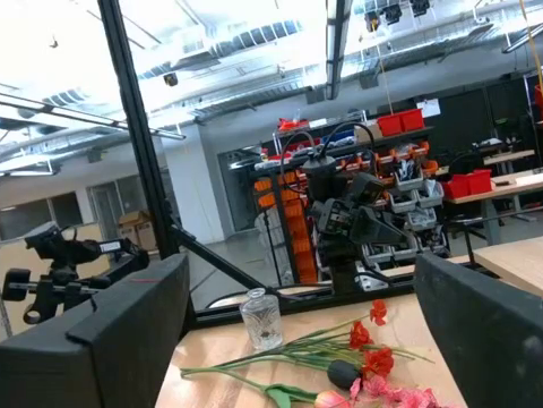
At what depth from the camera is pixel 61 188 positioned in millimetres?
5102

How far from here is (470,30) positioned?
14.685ft

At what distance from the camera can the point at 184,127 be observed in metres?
5.564

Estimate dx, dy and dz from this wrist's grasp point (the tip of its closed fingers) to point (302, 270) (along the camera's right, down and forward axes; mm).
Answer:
(229, 490, 2710)

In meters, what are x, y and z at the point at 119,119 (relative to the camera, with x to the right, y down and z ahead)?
(-2.002, -1.108, 4.767)

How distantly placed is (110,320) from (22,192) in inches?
238.77

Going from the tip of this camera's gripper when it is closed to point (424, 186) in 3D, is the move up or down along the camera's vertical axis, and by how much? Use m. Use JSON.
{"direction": "up", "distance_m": 0.125}

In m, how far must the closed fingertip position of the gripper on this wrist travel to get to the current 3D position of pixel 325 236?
0.624

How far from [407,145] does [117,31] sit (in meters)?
1.890

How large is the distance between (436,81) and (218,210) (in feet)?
11.363

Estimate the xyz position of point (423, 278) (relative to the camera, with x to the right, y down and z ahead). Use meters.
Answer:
(0.042, 0.021, 0.102)

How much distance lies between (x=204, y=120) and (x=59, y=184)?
88.94 inches

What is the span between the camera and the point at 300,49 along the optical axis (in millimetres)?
4324

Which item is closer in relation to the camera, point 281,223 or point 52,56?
point 281,223

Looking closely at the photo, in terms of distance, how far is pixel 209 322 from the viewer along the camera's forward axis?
2.643 feet

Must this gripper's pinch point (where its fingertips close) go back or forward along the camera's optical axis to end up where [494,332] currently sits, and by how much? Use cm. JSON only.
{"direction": "back", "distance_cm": 3.5}

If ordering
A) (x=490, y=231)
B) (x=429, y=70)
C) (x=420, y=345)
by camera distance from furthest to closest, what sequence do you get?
(x=429, y=70) → (x=490, y=231) → (x=420, y=345)

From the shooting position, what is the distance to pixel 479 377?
0.080 meters

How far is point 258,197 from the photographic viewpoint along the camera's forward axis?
292.9cm

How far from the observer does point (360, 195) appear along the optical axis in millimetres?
637

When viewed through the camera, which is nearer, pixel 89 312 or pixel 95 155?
pixel 89 312

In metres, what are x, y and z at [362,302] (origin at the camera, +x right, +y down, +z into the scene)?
(0.184, 0.198, 0.742)

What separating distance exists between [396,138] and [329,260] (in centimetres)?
167.6

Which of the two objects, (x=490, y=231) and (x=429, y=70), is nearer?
(x=490, y=231)

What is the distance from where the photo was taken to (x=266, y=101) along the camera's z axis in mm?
5319

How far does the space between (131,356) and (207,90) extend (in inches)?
197.52

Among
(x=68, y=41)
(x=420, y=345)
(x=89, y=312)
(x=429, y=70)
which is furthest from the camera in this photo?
(x=429, y=70)
